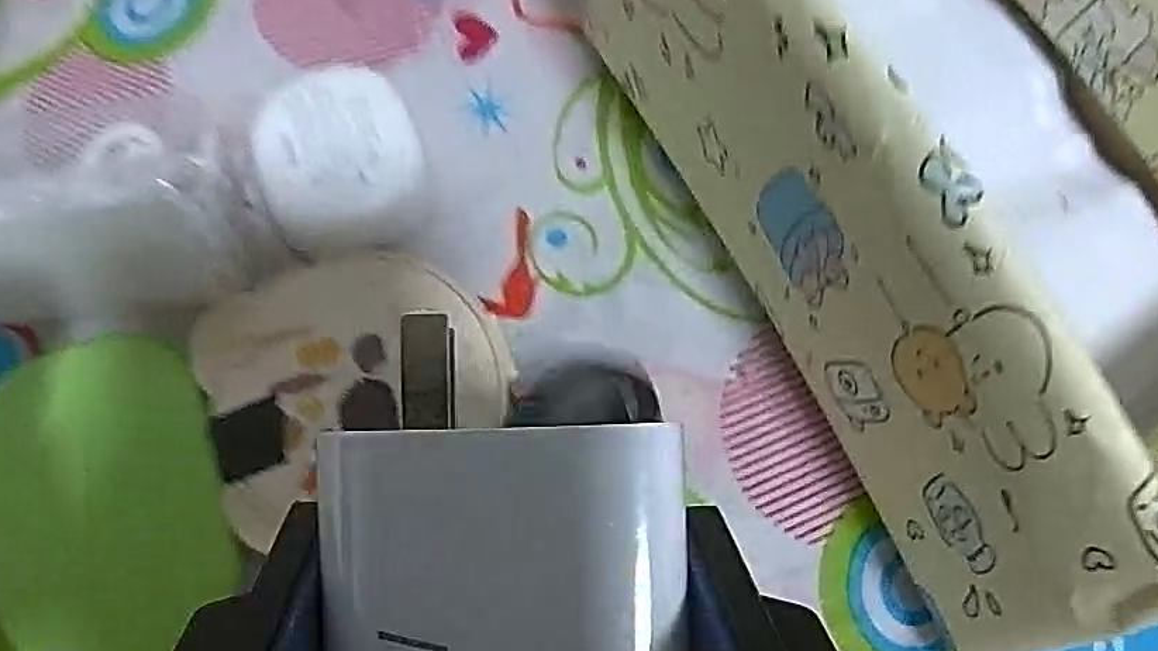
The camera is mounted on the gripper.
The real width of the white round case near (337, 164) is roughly 5 centimeters.
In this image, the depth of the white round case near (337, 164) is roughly 22 centimeters.
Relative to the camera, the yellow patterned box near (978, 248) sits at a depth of 13 centimeters.
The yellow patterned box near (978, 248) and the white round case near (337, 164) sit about 15 centimeters from each other.
